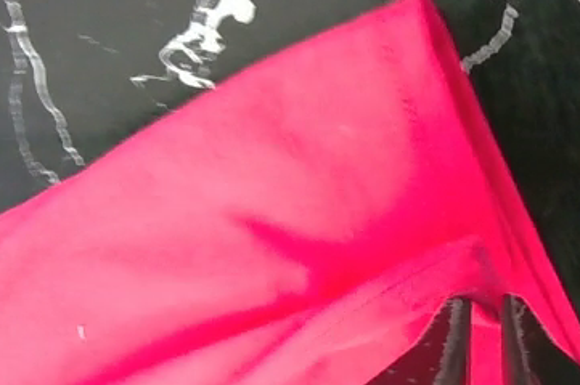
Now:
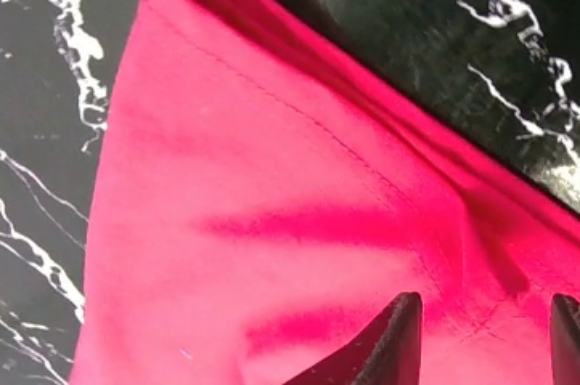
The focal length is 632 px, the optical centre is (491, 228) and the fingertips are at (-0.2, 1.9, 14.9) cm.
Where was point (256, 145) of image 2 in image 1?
[365, 182]
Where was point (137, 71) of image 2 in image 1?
[310, 62]
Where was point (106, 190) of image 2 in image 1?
[174, 137]
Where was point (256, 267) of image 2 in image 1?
[277, 285]
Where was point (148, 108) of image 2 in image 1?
[287, 95]
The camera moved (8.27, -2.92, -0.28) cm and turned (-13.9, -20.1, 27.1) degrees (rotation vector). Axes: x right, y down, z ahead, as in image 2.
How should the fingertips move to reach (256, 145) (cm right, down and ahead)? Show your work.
Match in image 1: (365, 182)
Lens distortion: small
Corrected for the turn = (365, 182) rotated by (13.9, 20.1, -27.1) degrees = (537, 41)
Parallax in x = 537 − 256 = 281 px
Pixels from centre = 537 − 491 = 46 px
Depth = (focal length × move right − pixels from centre × move ahead) / parallax = (632 × 8.27 − 46 × (-0.28)) / 281 = (5226.64 − (-12.88)) / 281 = 5239.52 / 281 = 18.6 cm
Right of the camera = (x − centre x) × depth / focal length = (256 − 491) × 18.6 / 632 = -6.9 cm
Down from the camera = (y − centre y) × depth / focal length = (145 − 228) × 18.6 / 632 = -2.4 cm
From the fingertips = (right, down, depth) − fingertips = (-6.9, -2.4, 18.6) − (-0.2, 1.9, 14.9) = (-6.7, -4.3, 3.7) cm
Is that point where the fingertips would close? no
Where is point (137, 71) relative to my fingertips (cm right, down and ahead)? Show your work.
Match in image 1: (310, 62)
Lens distortion: small
Corrected for the turn = (310, 62) rotated by (13.9, 20.1, -27.1) degrees = (431, -41)
Parallax in x = 431 − 137 = 294 px
Pixels from centre = 431 − 491 = -60 px
Depth = (focal length × move right − pixels from centre × move ahead) / parallax = (632 × 8.27 − (-60) × (-0.28)) / 294 = (5226.64 − 16.8) / 294 = 5209.84 / 294 = 17.7 cm
Right of the camera ≈ -10.1 cm
Down from the camera ≈ -4.5 cm
From the fingertips = (right, down, depth) − fingertips = (-10.1, -4.5, 17.7) − (-0.2, 1.9, 14.9) = (-9.9, -6.4, 2.8) cm
Is that point where the fingertips would close? no
